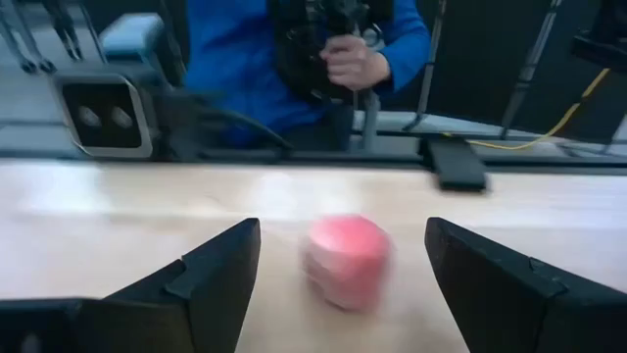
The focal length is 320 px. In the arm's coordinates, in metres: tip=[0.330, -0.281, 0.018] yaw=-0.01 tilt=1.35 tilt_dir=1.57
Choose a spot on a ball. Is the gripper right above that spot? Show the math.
Ball: pixel (345, 260)
Going straight down, the gripper lands at: (345, 234)
Gap right in the picture ≈ -0.001 m
Gap up in the picture ≈ -0.013 m
Picture right, in the arm's axes = (cos(yaw), sin(yaw)) = (cos(-0.01), sin(-0.01)) = (1.000, -0.010)
Picture up, in the arm's axes = (-sin(yaw), cos(yaw)) = (0.010, 1.000)
Move = gap right * picture right + gap up * picture up = -0.001 * (1.000, -0.010) + (-0.013) * (0.010, 1.000) = (-0.001, -0.013) m
New position = tip + move = (0.330, -0.281) + (-0.001, -0.013) = (0.329, -0.294) m
Distance to move = sqrt((-0.001)^2 + (-0.013)^2) = 0.013 m
Lined up (within 0.02 m)? 0.013 < 0.02, so yes
